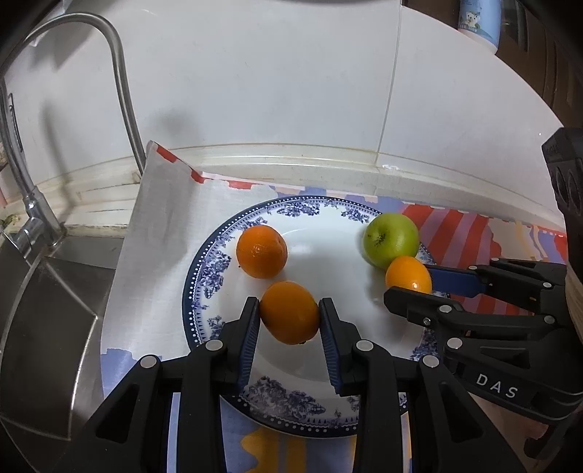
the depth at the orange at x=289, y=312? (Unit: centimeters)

10.8 centimeters.

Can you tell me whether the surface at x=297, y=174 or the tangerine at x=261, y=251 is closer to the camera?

The tangerine at x=261, y=251.

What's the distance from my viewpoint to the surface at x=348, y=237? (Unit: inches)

8.3 inches.

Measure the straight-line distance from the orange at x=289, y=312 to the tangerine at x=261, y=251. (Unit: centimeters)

6.0 centimeters.

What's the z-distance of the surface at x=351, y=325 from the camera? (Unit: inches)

3.7 inches.

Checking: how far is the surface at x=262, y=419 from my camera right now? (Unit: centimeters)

9.7 centimeters.

